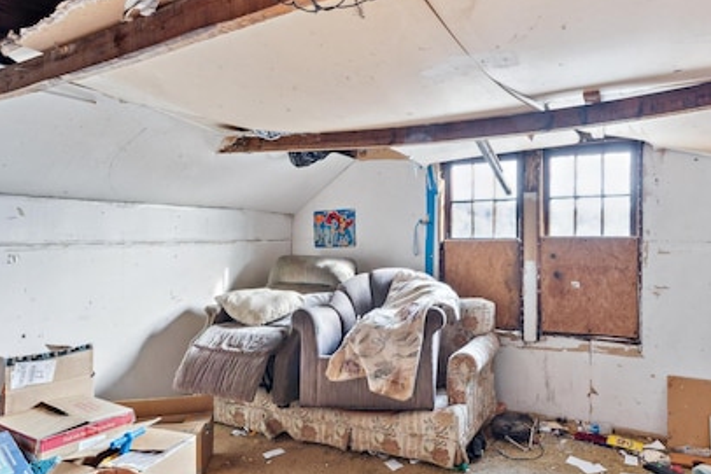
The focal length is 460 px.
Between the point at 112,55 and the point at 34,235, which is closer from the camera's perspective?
the point at 112,55

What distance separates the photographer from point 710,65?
1.35m

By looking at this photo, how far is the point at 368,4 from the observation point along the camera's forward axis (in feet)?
4.09

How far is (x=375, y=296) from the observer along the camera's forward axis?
346cm

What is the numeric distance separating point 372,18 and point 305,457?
246cm

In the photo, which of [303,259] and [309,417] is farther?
[303,259]

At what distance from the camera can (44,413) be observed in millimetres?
2160

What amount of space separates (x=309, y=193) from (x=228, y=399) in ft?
6.22

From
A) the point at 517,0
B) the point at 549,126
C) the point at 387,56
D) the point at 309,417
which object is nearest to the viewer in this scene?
the point at 517,0

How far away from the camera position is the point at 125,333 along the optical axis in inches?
131

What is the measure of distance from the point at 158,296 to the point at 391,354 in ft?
6.09

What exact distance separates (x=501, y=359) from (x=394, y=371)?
3.76ft

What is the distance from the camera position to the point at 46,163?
2.79m

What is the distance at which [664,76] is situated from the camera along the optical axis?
1.47 metres

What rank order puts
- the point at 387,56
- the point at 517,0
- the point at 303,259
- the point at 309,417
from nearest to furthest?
the point at 517,0 < the point at 387,56 < the point at 309,417 < the point at 303,259

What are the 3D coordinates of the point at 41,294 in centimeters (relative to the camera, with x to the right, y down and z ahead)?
(-175, 34, 296)

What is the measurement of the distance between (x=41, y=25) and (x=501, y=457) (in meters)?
2.87

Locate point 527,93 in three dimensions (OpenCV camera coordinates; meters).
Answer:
(0.70, -0.58, 1.76)

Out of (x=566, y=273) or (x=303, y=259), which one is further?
(x=303, y=259)

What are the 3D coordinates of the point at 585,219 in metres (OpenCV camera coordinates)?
(1.65, -0.12, 3.01)

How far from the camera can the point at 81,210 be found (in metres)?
3.16

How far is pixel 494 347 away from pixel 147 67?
248 cm

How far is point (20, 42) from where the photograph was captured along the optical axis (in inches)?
68.5
